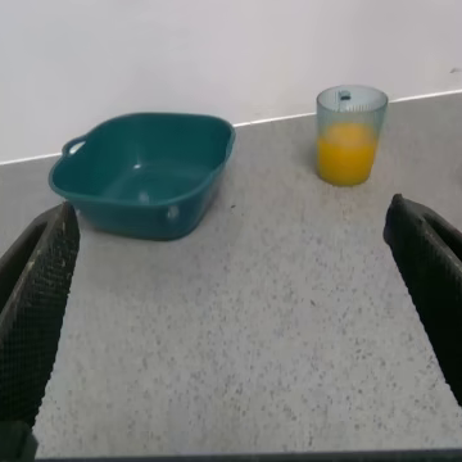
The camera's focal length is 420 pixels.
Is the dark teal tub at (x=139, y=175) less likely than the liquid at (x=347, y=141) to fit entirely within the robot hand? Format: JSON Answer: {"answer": "yes"}
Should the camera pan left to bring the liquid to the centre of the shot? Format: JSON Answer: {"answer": "no"}
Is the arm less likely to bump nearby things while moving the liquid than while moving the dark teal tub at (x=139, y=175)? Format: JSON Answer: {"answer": "yes"}
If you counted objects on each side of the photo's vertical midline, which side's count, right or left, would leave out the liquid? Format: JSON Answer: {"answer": "left"}
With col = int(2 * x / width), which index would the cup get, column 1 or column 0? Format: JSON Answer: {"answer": "column 1"}
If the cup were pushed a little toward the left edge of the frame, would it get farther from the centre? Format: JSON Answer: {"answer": "no"}
